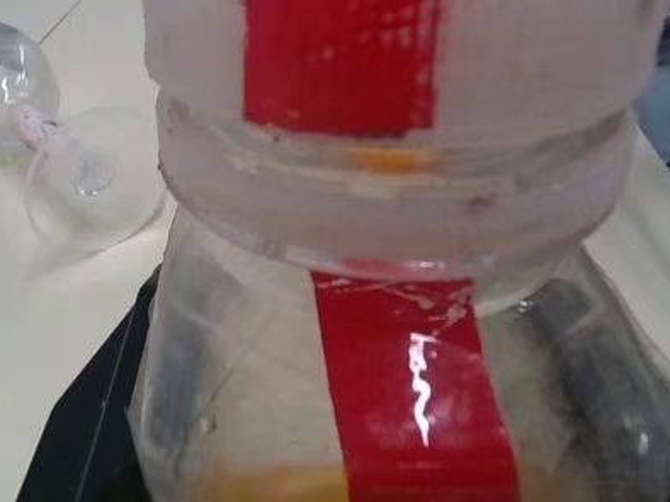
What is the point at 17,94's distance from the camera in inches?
12.65

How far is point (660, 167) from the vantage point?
36.6 centimetres

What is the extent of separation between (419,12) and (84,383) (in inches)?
1.94

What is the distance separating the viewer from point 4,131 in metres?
0.32

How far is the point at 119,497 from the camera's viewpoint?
61 millimetres

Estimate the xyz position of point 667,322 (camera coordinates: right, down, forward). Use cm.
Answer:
(13.5, 2.9, 28.4)

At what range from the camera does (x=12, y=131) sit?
0.31 meters

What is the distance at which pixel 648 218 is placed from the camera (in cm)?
33.4

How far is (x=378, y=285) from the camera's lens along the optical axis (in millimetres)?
63

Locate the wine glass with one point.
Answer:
(24, 128)

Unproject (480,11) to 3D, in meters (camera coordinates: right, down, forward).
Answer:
(0.012, -0.021, 0.057)

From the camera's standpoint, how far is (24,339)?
258mm

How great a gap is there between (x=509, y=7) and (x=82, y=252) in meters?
0.27
